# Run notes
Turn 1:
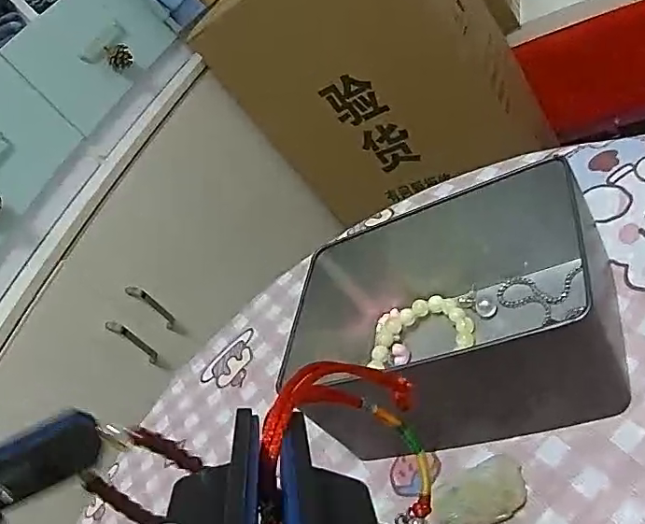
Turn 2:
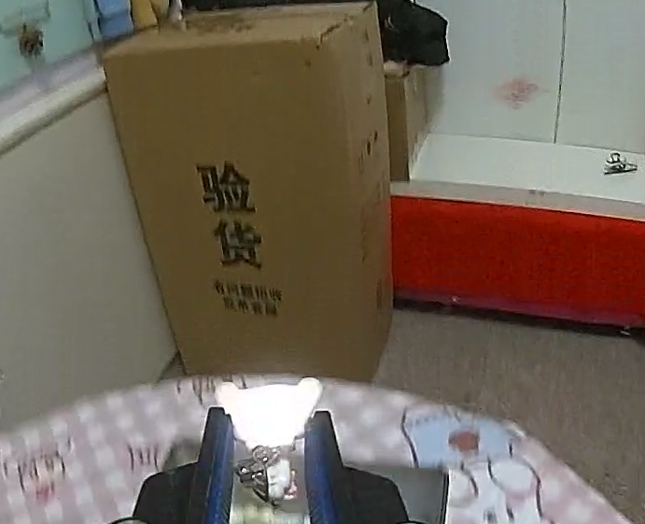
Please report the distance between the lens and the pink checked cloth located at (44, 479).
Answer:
That's 34.0 centimeters.
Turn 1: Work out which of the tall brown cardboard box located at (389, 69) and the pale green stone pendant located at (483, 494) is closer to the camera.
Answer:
The pale green stone pendant is nearer.
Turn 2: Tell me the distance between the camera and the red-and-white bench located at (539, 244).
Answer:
124.9 centimeters or so.
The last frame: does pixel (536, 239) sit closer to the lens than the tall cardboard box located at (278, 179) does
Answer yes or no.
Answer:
no
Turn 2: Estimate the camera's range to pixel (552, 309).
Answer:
That's 133.9 centimeters.
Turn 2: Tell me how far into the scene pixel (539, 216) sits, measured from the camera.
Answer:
Maybe 122.4 centimeters.
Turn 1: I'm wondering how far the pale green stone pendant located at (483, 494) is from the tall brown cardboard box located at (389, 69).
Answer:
Approximately 84.0 centimeters.
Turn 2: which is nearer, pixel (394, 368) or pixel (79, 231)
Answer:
Pixel (79, 231) is closer.
